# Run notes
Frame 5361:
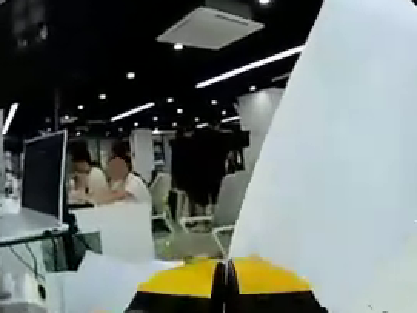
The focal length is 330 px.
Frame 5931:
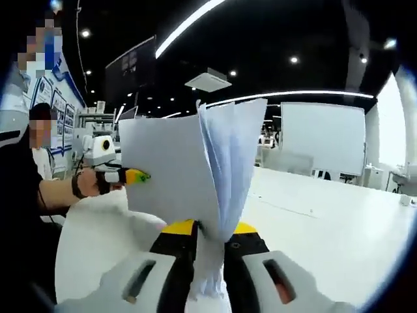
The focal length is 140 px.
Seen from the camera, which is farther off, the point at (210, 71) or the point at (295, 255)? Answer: point at (210, 71)
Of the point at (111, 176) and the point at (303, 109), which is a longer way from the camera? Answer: point at (303, 109)
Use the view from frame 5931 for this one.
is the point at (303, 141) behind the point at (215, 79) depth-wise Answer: No
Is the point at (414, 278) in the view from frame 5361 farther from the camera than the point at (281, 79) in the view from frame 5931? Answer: No
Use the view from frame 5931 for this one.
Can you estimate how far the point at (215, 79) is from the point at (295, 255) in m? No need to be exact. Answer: 3.5
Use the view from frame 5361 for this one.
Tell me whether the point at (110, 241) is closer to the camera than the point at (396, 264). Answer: No
